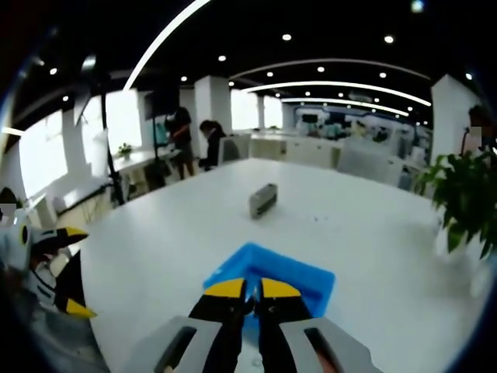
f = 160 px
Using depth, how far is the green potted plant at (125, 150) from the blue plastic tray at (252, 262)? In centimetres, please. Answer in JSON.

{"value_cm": 311.6}

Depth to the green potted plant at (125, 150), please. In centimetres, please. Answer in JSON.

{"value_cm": 222.6}

